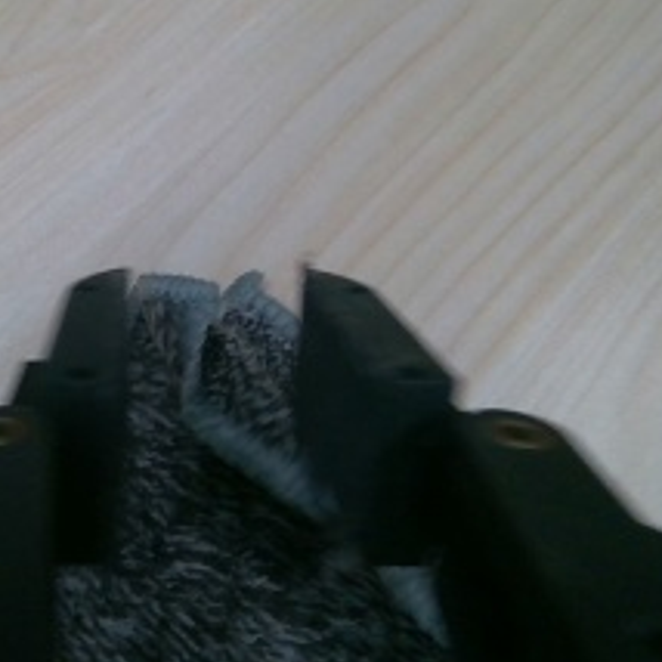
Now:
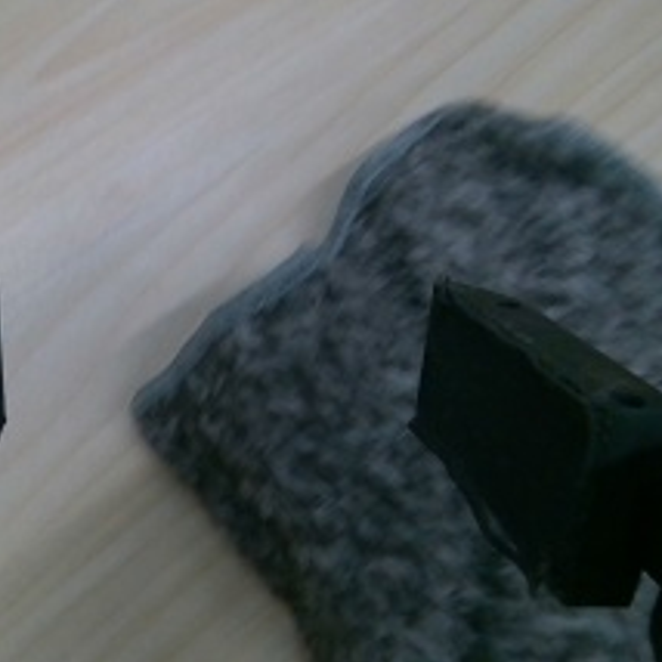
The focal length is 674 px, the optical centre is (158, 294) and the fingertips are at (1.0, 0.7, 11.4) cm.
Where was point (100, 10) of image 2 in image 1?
out of view
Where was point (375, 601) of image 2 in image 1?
out of view
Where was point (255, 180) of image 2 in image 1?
[14, 354]
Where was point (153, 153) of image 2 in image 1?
out of view
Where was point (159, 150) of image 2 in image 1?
out of view
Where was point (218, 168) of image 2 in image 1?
out of view
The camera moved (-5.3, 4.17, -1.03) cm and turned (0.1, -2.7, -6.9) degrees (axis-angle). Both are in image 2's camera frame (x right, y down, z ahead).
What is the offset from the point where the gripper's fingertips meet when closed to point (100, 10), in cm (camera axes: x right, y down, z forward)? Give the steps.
Same point in image 1: out of view, so can't triangulate
Estimated depth ≈ 19.0 cm
Right of the camera = (x - centre x) · depth / focal length = (100 - 158) · 19.0 / 674 = -1.6 cm
Down from the camera = (y - centre y) · depth / focal length = (10 - 294) · 19.0 / 674 = -8.0 cm
Offset = (right, down, depth) - fingertips = (-1.6, -8.0, 19.0) - (1.0, 0.7, 11.4) = (-2.6, -8.7, 7.6) cm
Is that point where the fingertips would close? no
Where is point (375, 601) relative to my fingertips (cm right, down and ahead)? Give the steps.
Same point in image 1: out of view, so can't triangulate
Estimated depth ≈ 13.9 cm
Right of the camera = (x - centre x) · depth / focal length = (375 - 158) · 13.9 / 674 = 4.5 cm
Down from the camera = (y - centre y) · depth / focal length = (601 - 294) · 13.9 / 674 = 6.3 cm
Offset = (right, down, depth) - fingertips = (4.5, 6.3, 13.9) - (1.0, 0.7, 11.4) = (3.5, 5.6, 2.5) cm
Is that point where the fingertips would close? no
